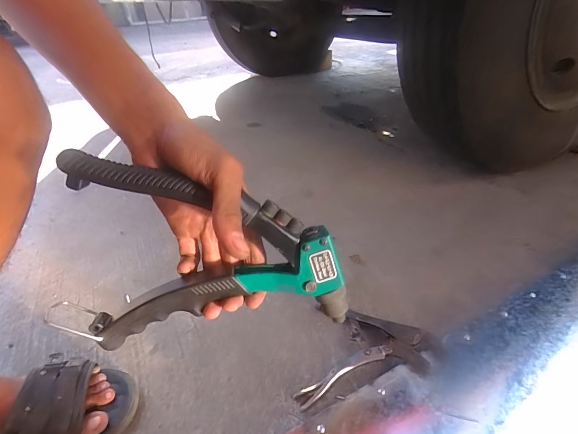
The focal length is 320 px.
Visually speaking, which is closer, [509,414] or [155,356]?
[509,414]

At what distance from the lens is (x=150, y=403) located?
0.454 m

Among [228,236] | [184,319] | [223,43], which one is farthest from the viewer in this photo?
[223,43]

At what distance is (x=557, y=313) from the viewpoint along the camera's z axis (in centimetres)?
50.2

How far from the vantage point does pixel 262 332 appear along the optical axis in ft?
1.788

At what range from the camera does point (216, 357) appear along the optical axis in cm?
51.1

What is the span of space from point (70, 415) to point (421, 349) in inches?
18.31

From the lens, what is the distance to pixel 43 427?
38.1 cm

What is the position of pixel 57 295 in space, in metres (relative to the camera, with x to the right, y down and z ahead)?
(-0.447, 0.152, 0.629)

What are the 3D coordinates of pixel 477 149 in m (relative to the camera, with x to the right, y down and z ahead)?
(0.530, -0.191, 0.914)

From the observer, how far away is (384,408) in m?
0.405

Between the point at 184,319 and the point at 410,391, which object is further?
the point at 184,319

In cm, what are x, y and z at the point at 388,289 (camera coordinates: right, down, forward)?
(18.4, 13.5, 60.3)

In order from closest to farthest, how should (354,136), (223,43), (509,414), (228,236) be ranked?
(228,236) → (509,414) → (354,136) → (223,43)

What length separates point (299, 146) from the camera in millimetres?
1123

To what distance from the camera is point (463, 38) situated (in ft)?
2.730

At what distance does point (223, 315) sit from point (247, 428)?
7.67 inches

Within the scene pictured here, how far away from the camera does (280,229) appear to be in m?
0.245

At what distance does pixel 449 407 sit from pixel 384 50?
2.346 meters

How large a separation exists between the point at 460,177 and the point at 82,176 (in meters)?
0.931

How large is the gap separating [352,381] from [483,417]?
0.159m

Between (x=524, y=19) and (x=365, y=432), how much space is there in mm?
899

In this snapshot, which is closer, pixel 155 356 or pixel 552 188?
pixel 155 356
